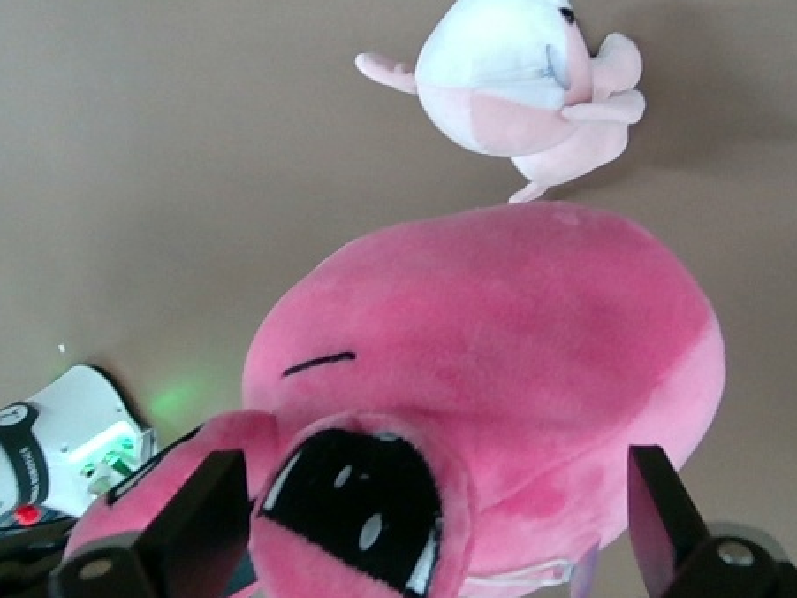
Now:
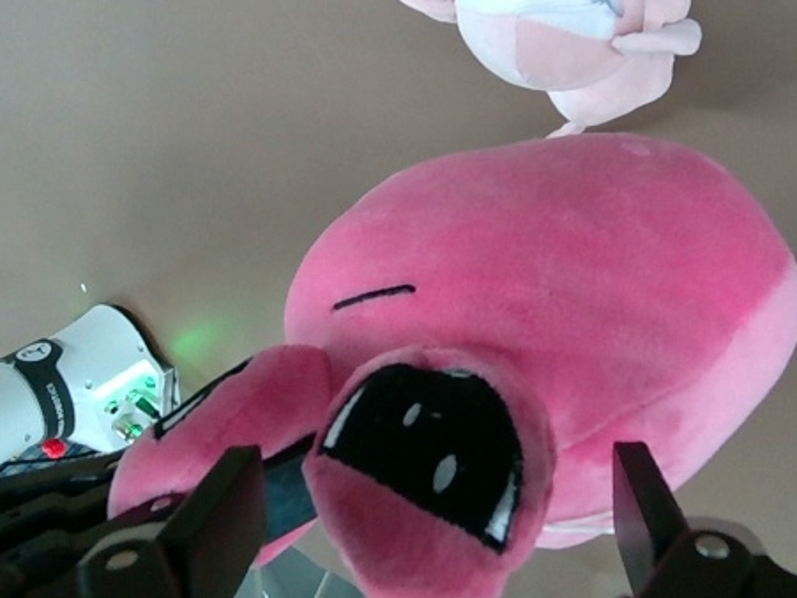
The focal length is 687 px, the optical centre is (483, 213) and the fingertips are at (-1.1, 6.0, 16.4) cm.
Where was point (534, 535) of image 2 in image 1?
[455, 588]
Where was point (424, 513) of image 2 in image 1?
[350, 569]
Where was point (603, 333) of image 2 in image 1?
[526, 395]
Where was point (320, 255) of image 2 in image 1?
[274, 324]
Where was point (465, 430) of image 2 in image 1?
[390, 491]
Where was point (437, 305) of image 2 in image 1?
[374, 371]
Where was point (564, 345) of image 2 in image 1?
[489, 407]
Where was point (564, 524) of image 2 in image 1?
[499, 577]
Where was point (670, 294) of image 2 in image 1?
[590, 357]
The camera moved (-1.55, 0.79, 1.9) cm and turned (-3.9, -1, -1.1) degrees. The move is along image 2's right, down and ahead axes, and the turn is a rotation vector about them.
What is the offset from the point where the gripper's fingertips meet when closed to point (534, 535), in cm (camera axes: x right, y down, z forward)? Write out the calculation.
Match in image 1: (455, 588)
Lens distortion: small
Without the rotation = (455, 588) rotated by (3.9, 1, 1.1) degrees = (461, 529)
Parallax in x = 461 - 534 = -73 px
Pixels from centre = 461 - 483 = -22 px
Depth = (focal length * move right - pixels from centre * move ahead) / parallax = (687 * (-1.55) - (-22) * 1.9) / (-73) = (-1064.85 - (-41.8)) / (-73) = -1023.05 / (-73) = 14.0 cm
Right of the camera = (x - centre x) * depth / focal length = (534 - 483) * 14.0 / 687 = 1.0 cm
Down from the camera = (y - centre y) * depth / focal length = (535 - 213) * 14.0 / 687 = 6.6 cm
From the fingertips = (right, down, depth) - fingertips = (1.0, 6.6, 14.0) - (-1.1, 6.0, 16.4) = (2.1, 0.6, -2.4) cm
Between the fingers? maybe
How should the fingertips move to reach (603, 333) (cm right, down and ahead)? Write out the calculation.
Match in image 1: (526, 395)
Lens distortion: small
Without the rotation = (526, 395) rotated by (3.9, 1, 1.1) degrees = (534, 347)
Parallax in x = 534 - 603 = -69 px
Pixels from centre = 534 - 483 = 51 px
Depth = (focal length * move right - pixels from centre * move ahead) / parallax = (687 * (-1.55) - 51 * 1.9) / (-69) = (-1064.85 - 96.9) / (-69) = -1161.75 / (-69) = 16.8 cm
Right of the camera = (x - centre x) * depth / focal length = (603 - 483) * 16.8 / 687 = 2.9 cm
Down from the camera = (y - centre y) * depth / focal length = (333 - 213) * 16.8 / 687 = 2.9 cm
From the fingertips = (right, down, depth) - fingertips = (2.9, 2.9, 16.8) - (-1.1, 6.0, 16.4) = (4.0, -3.1, 0.4) cm
Between the fingers? no
